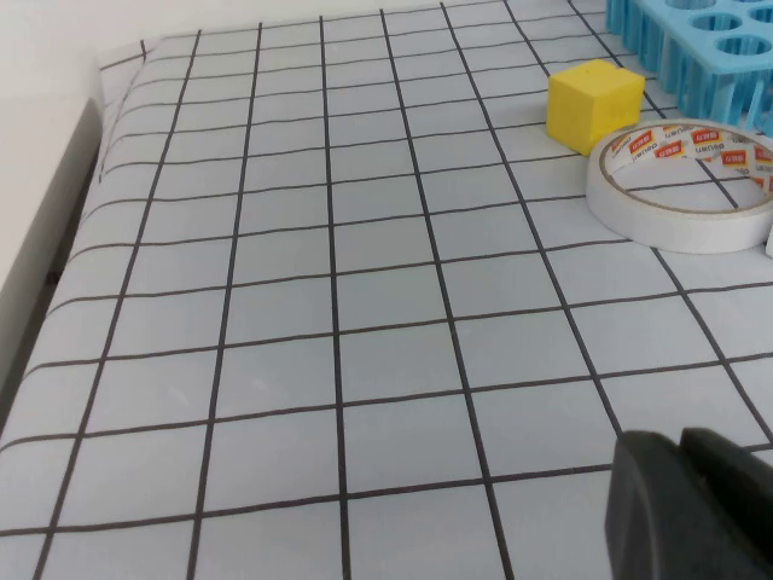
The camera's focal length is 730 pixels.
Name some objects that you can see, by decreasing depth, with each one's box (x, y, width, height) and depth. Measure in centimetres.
- yellow cube: [547, 60, 98, 96], 39.1 cm
- blue plastic rack: [606, 0, 167, 137], 37.6 cm
- white tape roll: [586, 120, 187, 134], 34.3 cm

